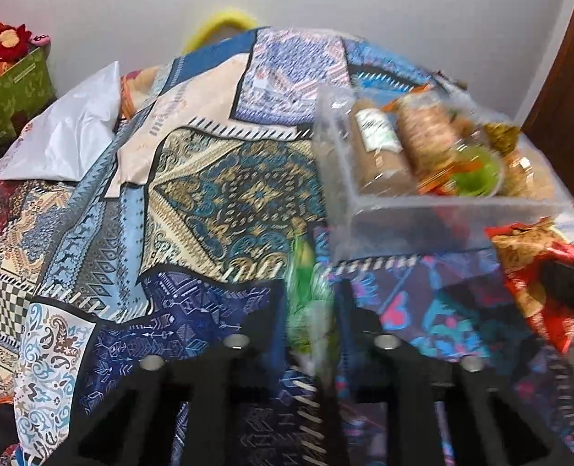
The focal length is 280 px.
(1) For this image, determine the depth of the surface at (507, 160). No need to be exact.
Solution: 196 mm
(2) For this image, determine the depth of the surface at (251, 244). No need to be exact.
Solution: 229 mm
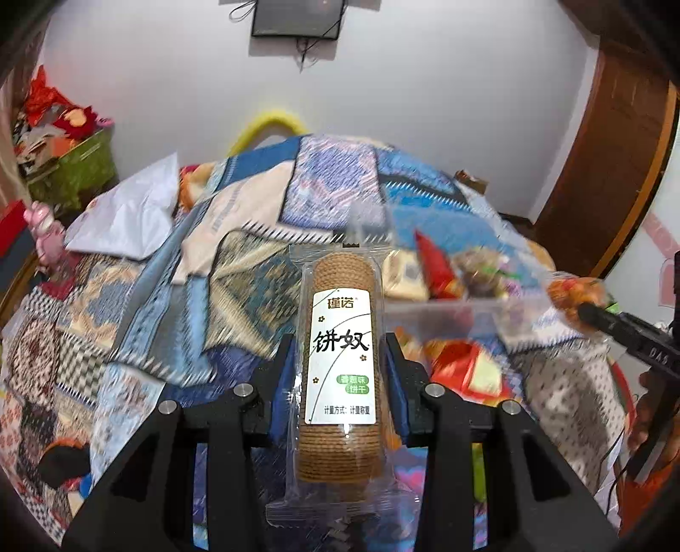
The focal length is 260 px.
(3) For this image, determine the depth of the surface at (315, 335). No need to be exact.
Solution: 103 mm
(4) For this image, determine the depth of the surface at (499, 345). No need to be exact.
Solution: 266 mm
